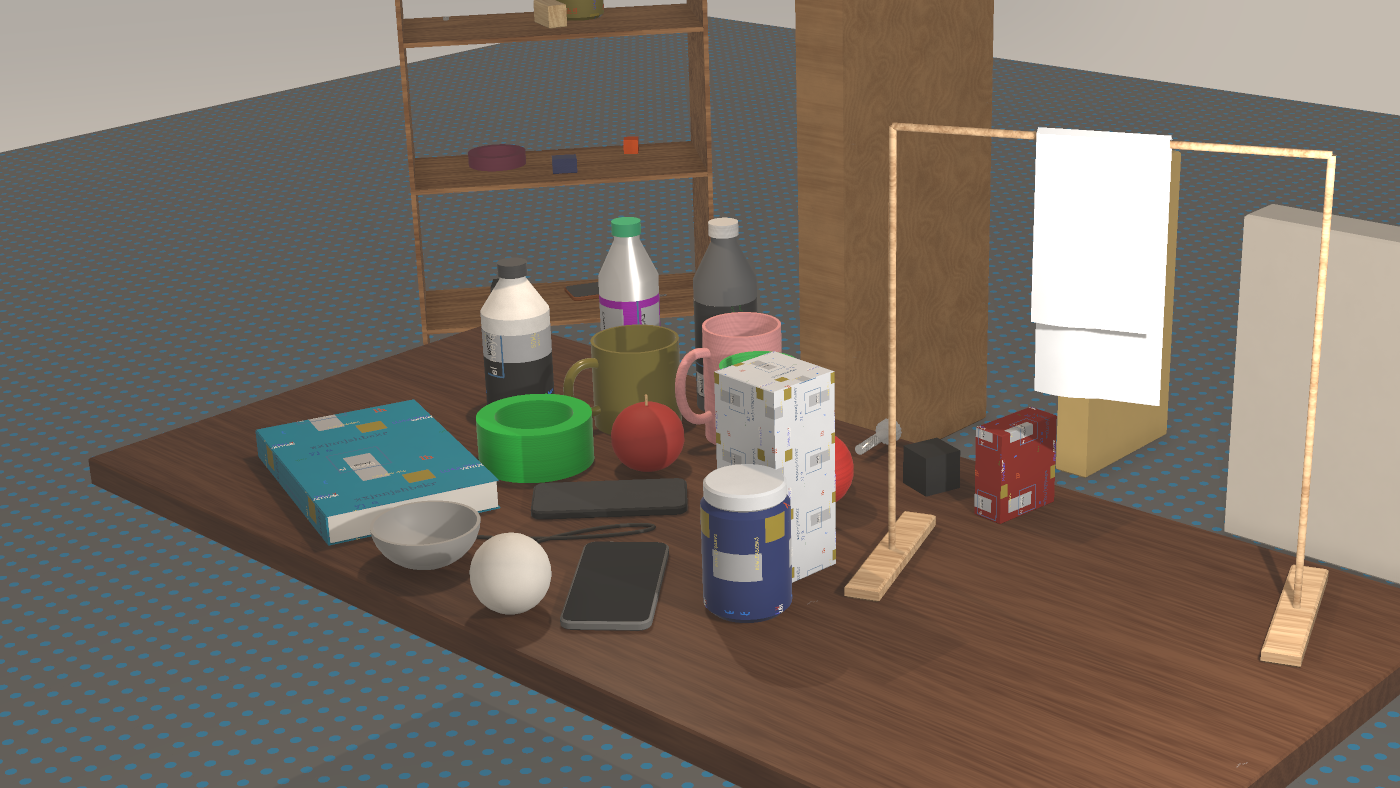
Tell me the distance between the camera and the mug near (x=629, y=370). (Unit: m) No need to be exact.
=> 2.0 metres
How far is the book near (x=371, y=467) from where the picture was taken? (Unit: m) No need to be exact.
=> 1.9 metres
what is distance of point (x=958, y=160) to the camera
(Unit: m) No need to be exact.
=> 3.7 metres
